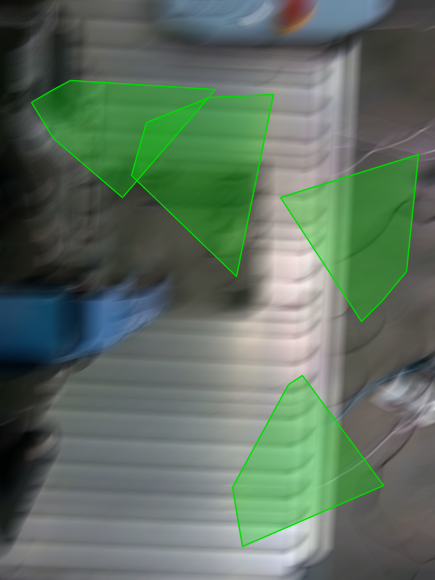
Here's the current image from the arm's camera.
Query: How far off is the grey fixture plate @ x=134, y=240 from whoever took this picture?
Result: 36.7 centimetres
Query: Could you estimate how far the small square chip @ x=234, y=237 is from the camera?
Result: 49.7 centimetres
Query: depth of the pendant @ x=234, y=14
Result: 47.2 centimetres
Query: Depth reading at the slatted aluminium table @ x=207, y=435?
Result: 52.0 centimetres
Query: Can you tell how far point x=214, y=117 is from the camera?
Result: 51.1 centimetres
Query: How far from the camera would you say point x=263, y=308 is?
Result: 51.7 centimetres
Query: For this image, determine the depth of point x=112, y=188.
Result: 48.9 centimetres
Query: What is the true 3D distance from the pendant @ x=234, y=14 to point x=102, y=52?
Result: 19.0 centimetres
